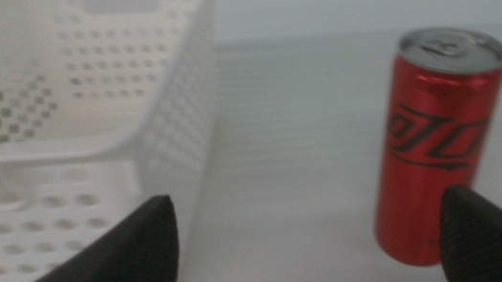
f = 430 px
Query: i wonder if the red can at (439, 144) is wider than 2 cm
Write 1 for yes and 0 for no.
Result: 1
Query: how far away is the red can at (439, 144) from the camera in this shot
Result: The camera is 0.23 m from the red can at (439, 144).
